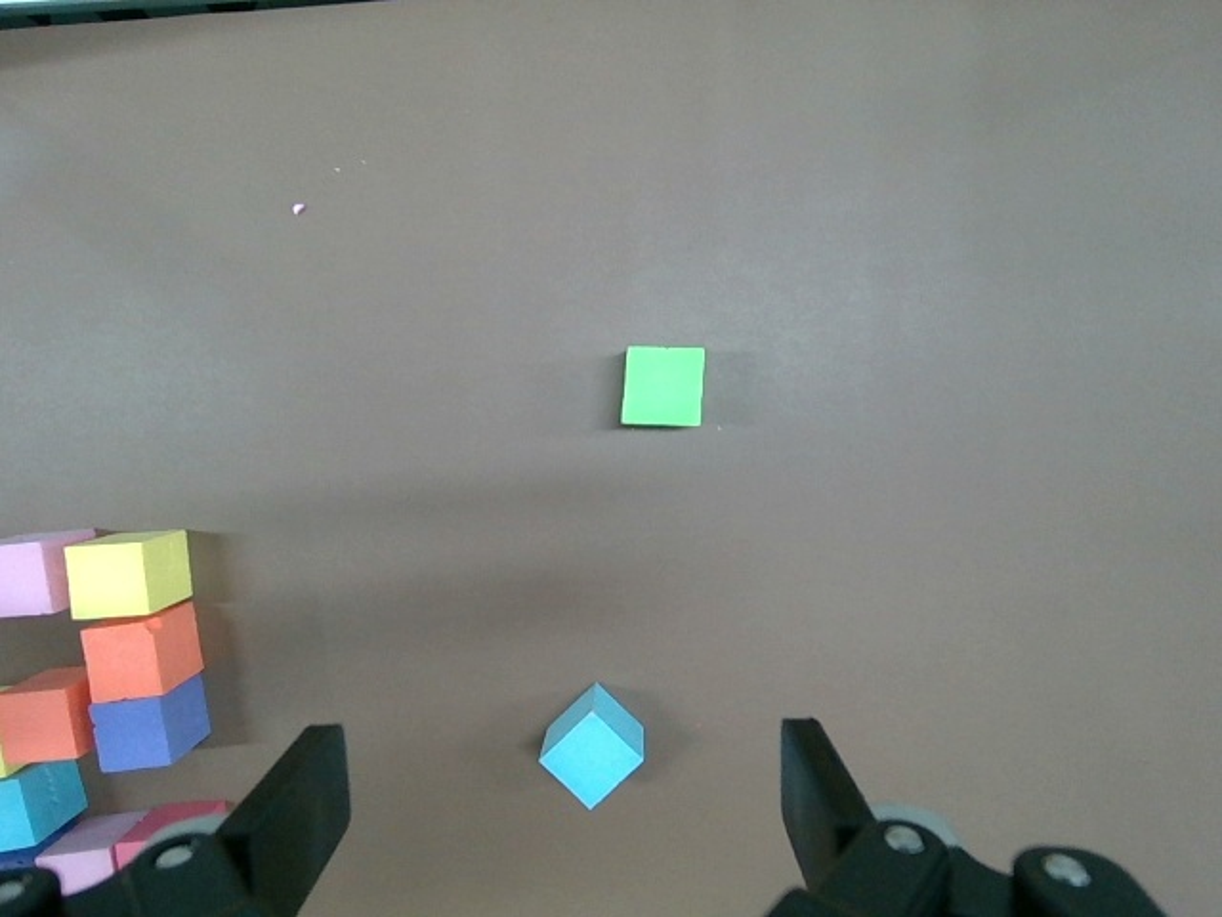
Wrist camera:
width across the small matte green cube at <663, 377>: 5.7 centimeters
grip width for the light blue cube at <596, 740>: 7.5 centimeters
